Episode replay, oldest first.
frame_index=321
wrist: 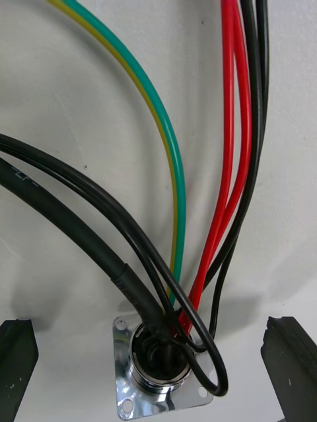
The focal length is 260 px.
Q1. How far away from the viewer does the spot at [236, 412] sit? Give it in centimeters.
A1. Approx. 15.6 cm.

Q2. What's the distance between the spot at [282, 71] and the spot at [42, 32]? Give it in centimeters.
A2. Approx. 6.6 cm.

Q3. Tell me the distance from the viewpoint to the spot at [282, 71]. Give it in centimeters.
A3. Approx. 7.5 cm.

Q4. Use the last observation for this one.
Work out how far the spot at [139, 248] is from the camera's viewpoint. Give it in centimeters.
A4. Approx. 7.5 cm.

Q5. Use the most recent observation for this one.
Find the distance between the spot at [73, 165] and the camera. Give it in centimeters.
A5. Approx. 8.0 cm.

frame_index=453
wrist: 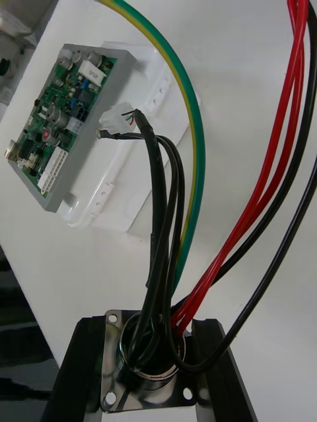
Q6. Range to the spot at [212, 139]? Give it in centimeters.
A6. Approx. 36.1 cm.

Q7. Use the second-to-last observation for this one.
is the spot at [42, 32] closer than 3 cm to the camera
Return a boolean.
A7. False

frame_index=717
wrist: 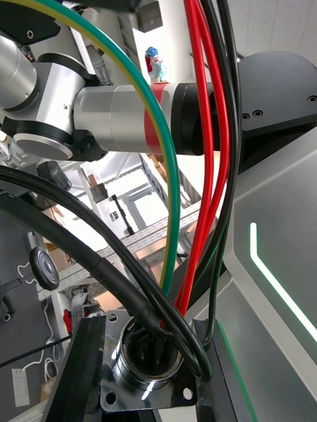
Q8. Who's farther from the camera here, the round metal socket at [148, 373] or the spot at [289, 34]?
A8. The spot at [289, 34].

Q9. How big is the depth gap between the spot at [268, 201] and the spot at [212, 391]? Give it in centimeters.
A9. Approx. 8.9 cm.

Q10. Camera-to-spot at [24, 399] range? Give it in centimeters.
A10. Approx. 233.5 cm.

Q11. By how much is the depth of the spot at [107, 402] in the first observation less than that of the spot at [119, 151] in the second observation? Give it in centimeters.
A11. 18.2 cm.

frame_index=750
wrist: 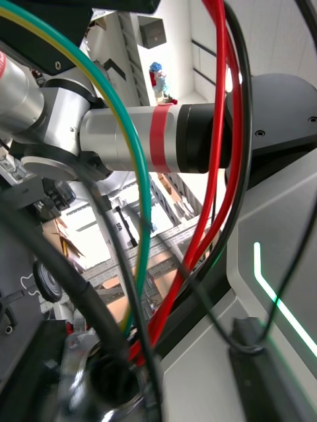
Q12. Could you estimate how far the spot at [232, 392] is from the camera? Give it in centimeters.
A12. Approx. 15.4 cm.

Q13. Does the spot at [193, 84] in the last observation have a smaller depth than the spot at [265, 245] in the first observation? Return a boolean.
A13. False

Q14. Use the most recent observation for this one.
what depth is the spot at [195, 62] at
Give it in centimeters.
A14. Approx. 425.7 cm.

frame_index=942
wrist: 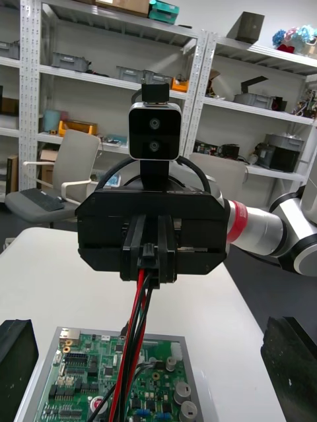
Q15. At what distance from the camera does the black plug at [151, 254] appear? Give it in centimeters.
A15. Approx. 13.9 cm.

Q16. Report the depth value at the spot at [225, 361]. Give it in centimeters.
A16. Approx. 55.2 cm.

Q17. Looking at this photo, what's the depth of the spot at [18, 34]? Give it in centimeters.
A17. Approx. 245.3 cm.

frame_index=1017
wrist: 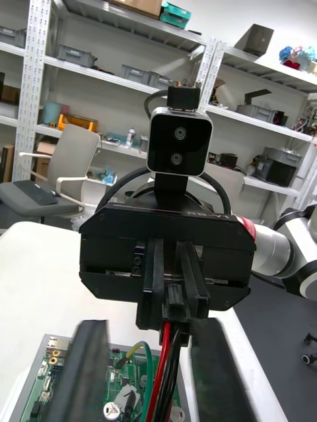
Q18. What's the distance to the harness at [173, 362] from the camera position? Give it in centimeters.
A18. Approx. 9.8 cm.

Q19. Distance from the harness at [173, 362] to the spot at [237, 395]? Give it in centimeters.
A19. Approx. 2.9 cm.

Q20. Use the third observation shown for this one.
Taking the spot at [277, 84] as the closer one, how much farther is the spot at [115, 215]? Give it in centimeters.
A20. Approx. 366.8 cm.

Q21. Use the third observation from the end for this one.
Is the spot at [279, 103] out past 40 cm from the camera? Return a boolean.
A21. False

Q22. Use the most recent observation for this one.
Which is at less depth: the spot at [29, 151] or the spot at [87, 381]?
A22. The spot at [87, 381].

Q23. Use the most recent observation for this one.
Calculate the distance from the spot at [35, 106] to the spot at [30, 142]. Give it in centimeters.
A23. Approx. 32.4 cm.

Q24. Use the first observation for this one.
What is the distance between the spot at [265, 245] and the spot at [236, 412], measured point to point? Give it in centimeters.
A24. Approx. 12.1 cm.

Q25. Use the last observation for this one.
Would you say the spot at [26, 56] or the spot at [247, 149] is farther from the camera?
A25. The spot at [247, 149].

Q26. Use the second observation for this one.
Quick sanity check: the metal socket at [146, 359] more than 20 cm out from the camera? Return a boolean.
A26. False

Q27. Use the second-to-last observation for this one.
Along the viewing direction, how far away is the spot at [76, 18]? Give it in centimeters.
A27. Approx. 241.2 cm.

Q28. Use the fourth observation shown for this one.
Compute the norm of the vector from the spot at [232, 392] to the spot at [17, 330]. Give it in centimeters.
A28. Approx. 245.2 cm.

